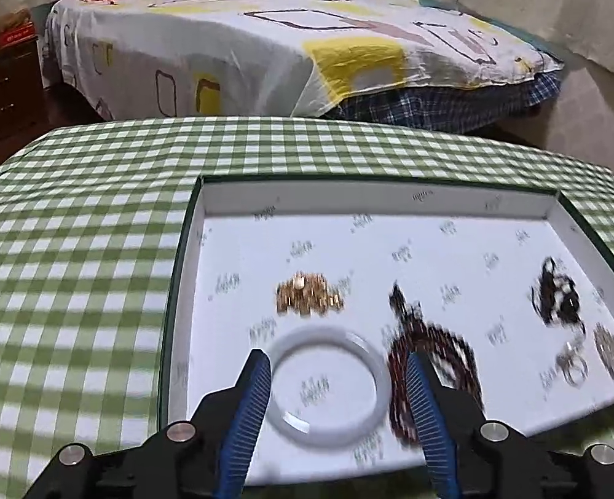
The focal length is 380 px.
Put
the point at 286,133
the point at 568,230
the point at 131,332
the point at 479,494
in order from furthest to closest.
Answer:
the point at 286,133 > the point at 568,230 > the point at 131,332 > the point at 479,494

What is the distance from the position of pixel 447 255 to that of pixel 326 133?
24.5 centimetres

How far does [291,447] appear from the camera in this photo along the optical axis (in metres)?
0.165

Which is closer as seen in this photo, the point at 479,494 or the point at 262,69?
the point at 479,494

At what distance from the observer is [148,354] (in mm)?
197

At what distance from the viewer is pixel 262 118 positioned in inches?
18.46

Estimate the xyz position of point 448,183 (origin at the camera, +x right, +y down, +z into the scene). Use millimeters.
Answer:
(117, -56, 296)

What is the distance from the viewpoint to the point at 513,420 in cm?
17.6

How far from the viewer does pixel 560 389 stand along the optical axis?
7.45 inches

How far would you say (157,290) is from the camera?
9.11 inches

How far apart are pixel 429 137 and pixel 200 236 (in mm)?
346

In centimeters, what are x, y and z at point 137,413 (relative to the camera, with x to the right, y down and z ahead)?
(-9.0, 8.3, 17.0)

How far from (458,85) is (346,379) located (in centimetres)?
77.1

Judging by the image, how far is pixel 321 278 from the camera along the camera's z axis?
247mm

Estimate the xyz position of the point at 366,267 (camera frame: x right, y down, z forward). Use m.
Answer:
(0.040, 0.012, 0.259)

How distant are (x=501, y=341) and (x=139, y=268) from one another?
9.74 inches

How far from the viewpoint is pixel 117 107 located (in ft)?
3.279

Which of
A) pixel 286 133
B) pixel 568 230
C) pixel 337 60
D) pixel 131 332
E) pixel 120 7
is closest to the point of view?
pixel 131 332

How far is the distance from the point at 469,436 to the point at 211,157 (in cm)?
37.5

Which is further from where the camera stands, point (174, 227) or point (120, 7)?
point (120, 7)

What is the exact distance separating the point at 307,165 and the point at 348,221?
0.374ft

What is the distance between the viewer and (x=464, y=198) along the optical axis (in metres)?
0.303

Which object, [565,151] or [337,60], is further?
[565,151]
